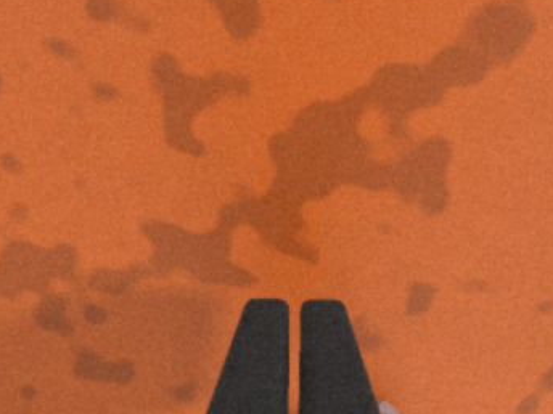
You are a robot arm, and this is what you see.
### Q: lateral offset of pixel (142, 45) from the end effector's fingertips. (Unit: m) Answer in a sentence.
The side-to-side move that centers the gripper on pixel (142, 45) is 0.015 m left.

### How far does the hand have to reach forward to get level with pixel (142, 45) in m? Answer in a sentence.
Projected onto the approach axis, the distance from the fingertips to pixel (142, 45) comes to 0.006 m.

### Should the arm shift up or down, in the image from its camera, to be aimed at pixel (142, 45)? Answer in a sentence.
To point right at pixel (142, 45), the image-frame shift for the gripper is up.

